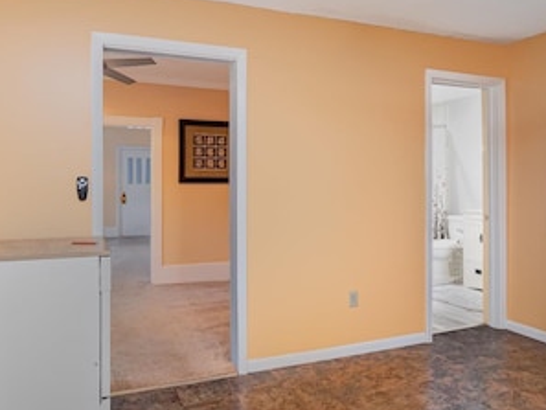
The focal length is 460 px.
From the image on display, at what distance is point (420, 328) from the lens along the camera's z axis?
3.59m

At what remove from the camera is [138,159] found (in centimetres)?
1033

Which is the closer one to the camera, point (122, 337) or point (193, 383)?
point (193, 383)

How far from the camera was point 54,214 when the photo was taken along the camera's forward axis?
2.62 m

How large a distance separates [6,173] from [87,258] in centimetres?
86

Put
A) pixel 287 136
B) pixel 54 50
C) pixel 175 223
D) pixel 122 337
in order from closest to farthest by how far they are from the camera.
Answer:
1. pixel 54 50
2. pixel 287 136
3. pixel 122 337
4. pixel 175 223

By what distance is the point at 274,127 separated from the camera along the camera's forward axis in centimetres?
313

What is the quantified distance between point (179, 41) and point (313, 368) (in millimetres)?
2299

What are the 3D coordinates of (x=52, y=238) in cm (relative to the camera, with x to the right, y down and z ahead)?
(-121, 18, 259)

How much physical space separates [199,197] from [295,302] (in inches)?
123

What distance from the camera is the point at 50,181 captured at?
2609mm

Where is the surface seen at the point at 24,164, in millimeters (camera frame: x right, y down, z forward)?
(-1351, -226, 2563)

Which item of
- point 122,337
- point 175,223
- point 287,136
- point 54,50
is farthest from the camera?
point 175,223

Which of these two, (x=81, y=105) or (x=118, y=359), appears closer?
(x=81, y=105)

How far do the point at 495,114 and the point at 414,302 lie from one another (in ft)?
5.82

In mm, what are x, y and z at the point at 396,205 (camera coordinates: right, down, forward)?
(955, -5, 3514)

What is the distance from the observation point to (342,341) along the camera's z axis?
3.35m

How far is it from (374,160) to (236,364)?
1746 millimetres

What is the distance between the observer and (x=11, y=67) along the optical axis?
2.52 m

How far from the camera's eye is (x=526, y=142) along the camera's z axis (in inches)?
147

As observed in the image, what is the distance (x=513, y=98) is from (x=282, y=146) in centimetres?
218

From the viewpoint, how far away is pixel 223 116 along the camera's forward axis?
615 cm

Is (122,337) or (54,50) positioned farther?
(122,337)
